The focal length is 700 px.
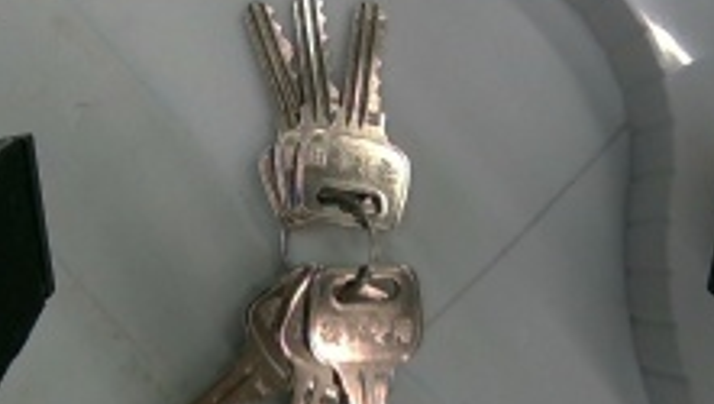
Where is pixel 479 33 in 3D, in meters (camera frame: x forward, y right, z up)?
(0.159, 0.028, 0.038)

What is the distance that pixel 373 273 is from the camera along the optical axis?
0.477ft

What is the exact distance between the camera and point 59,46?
145 millimetres

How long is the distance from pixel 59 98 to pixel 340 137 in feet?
0.20

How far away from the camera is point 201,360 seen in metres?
0.14

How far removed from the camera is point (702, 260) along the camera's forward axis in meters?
0.15

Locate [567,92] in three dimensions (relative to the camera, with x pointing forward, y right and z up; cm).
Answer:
(16.0, 4.7, 2.5)

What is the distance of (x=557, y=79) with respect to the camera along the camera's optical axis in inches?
6.32

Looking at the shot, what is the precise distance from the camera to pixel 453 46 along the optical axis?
158 millimetres

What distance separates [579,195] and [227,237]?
0.253 feet

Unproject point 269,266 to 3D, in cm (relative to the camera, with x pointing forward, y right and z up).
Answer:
(14.7, -1.8, -1.3)

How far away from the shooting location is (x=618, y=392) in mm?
156

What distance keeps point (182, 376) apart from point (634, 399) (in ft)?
0.31

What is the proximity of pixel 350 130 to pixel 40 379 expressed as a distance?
0.08m

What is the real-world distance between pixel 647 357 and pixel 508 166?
0.05 m

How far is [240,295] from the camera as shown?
0.477 ft

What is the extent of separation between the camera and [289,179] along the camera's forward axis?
0.482ft

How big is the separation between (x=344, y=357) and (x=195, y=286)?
0.03m
